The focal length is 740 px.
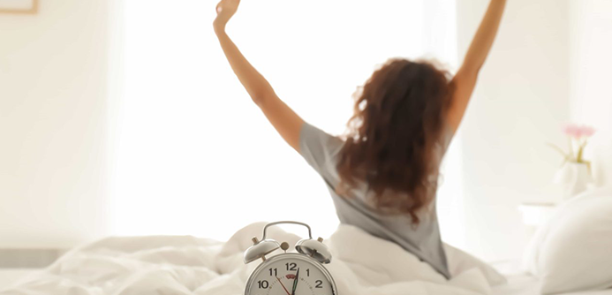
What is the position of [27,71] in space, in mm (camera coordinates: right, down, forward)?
(-1550, -425, 4158)

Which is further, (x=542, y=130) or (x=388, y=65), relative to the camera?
(x=542, y=130)

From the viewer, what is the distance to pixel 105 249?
232 centimetres

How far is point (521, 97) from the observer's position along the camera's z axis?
410cm

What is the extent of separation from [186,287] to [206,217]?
7.56 ft

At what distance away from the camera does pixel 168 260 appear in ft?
7.14

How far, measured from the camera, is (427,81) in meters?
1.99

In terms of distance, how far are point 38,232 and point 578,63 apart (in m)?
3.07

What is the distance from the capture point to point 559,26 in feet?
13.4

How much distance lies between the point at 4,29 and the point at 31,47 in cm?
17

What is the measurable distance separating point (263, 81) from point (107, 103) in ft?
7.71

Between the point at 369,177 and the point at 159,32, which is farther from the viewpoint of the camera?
the point at 159,32

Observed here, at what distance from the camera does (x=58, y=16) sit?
4.16 m

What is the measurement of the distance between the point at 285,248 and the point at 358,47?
11.0 feet

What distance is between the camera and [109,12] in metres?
4.18

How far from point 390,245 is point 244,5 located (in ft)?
8.39

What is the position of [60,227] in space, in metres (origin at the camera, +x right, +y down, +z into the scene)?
(-1.37, 0.45, 4.15)

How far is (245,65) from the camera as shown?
201 centimetres

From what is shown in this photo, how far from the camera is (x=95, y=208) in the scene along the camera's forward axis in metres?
4.16

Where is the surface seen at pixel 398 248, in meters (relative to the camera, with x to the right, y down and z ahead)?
(0.25, 0.27, 1.97)

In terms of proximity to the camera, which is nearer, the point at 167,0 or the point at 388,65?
the point at 388,65
